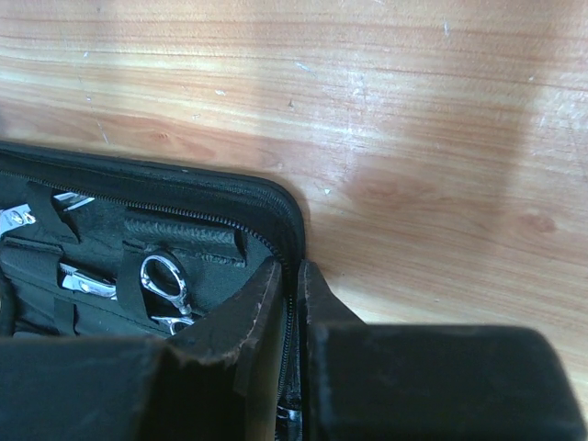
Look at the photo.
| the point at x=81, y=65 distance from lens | 0.16 m. |
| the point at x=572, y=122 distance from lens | 0.09 m. |
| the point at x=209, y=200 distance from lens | 0.15 m. |
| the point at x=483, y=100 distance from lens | 0.10 m. |
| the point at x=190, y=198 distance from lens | 0.15 m. |
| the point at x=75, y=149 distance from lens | 0.18 m. |
